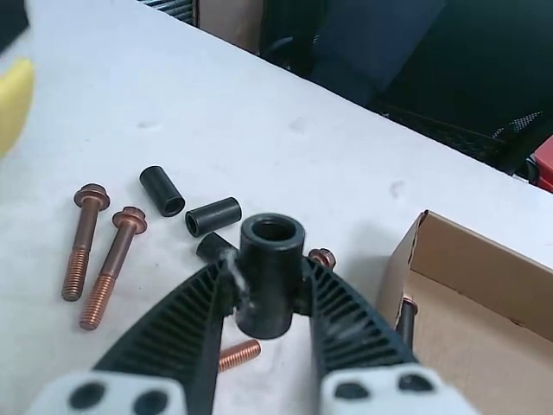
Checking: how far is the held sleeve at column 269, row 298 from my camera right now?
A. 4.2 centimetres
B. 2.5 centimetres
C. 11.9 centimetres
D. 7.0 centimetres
C
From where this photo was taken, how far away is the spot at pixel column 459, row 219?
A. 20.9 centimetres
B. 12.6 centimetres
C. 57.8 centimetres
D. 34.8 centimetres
D
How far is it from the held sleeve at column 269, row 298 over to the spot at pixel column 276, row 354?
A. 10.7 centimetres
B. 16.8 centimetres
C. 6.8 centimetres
A
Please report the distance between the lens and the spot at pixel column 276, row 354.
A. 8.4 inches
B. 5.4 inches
A
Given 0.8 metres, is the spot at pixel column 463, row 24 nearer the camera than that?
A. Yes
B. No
A
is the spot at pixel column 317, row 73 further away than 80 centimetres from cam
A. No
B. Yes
A
